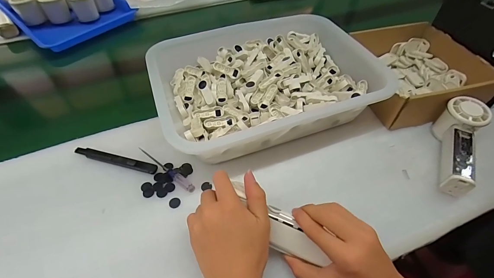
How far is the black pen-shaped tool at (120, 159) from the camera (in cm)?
40.0
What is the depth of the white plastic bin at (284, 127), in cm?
46.7
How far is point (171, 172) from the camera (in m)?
0.384
